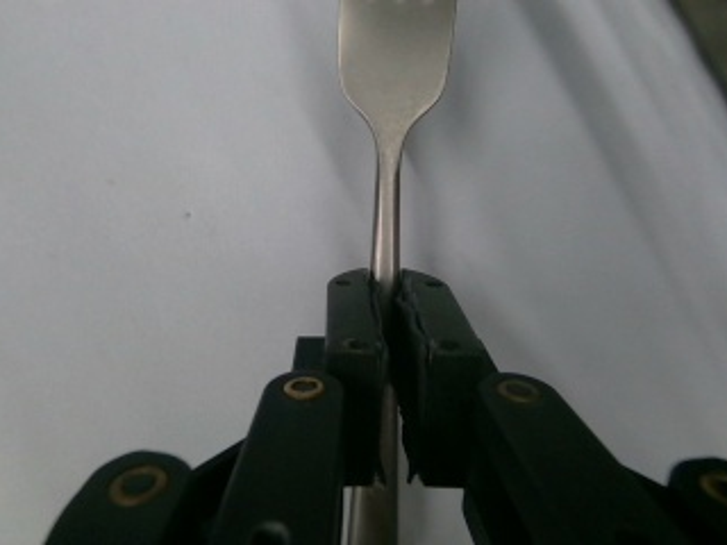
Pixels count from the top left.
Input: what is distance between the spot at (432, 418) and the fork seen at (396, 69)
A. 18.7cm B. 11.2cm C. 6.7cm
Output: C
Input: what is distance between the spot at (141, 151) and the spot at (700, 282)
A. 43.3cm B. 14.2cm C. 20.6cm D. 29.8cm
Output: B
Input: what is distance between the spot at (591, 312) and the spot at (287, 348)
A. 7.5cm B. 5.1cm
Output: A
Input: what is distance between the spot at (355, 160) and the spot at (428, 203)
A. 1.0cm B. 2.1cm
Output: B
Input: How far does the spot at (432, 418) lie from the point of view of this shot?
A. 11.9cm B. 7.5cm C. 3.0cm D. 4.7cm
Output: B
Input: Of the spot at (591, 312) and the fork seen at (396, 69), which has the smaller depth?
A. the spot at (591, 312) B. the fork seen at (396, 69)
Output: B
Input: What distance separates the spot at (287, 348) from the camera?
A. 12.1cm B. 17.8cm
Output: A
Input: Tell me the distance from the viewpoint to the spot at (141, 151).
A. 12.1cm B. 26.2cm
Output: A
